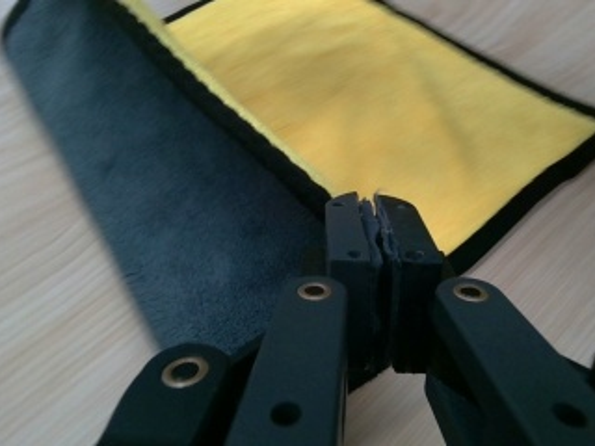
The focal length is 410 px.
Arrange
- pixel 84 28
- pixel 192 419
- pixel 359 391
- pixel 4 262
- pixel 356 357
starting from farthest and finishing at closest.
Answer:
pixel 84 28, pixel 4 262, pixel 359 391, pixel 356 357, pixel 192 419

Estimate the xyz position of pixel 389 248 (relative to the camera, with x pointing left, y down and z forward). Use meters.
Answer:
(-0.021, 0.006, 0.089)

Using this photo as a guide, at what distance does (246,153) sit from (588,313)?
0.177m

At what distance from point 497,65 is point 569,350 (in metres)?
0.185

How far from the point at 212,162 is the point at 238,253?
0.057m

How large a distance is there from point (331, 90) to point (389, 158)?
0.069 meters

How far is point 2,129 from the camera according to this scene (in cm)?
27.9

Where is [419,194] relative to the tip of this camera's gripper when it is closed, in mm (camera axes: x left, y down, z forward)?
(-45, -17, 95)

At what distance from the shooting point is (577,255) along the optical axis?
0.176 meters

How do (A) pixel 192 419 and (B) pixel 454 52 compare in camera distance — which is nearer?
(A) pixel 192 419

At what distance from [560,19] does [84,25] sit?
0.333m

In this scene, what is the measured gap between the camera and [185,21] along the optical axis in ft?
1.079

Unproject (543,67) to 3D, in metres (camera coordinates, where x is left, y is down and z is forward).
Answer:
(-0.160, -0.101, 0.249)

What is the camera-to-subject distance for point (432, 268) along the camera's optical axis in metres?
0.080

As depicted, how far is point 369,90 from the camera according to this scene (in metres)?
0.255

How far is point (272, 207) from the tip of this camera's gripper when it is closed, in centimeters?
9.6

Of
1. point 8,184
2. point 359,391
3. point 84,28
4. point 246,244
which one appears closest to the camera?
point 359,391

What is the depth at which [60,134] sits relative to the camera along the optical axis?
0.867ft

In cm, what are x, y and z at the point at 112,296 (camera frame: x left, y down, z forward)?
(8.7, 3.5, 19.7)

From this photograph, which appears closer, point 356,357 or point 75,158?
point 356,357

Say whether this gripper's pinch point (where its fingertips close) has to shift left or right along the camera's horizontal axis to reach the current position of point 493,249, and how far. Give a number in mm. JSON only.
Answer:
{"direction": "right", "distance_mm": 74}

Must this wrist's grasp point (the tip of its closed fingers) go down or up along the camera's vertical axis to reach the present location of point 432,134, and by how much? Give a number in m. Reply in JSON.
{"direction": "up", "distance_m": 0.053}

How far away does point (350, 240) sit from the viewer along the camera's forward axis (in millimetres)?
90

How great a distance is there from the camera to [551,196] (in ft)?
0.639

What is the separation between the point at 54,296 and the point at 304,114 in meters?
0.165

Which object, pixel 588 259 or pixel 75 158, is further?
pixel 75 158

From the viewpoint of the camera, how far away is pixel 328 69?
271 millimetres
